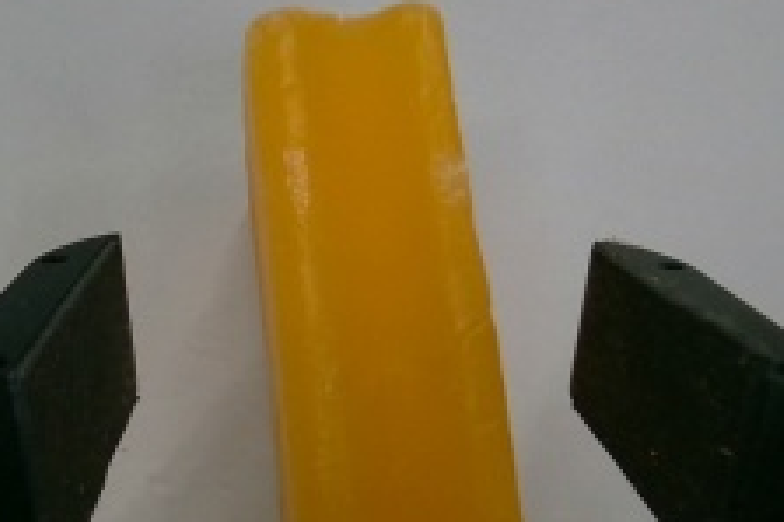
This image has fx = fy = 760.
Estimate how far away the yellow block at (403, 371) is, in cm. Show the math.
True size ≈ 3.1 cm
Edge pixels: (274, 388), (499, 360)
Size in pixels = √((499 − 274)² + (388 − 360)²) = 227 px
Depth = focal length × true size ÷ size in pixels = 760 × 3.1 ÷ 227 = 10.4 cm
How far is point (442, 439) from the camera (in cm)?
9.8
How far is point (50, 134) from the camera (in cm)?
17.4
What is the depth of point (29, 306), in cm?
8.6
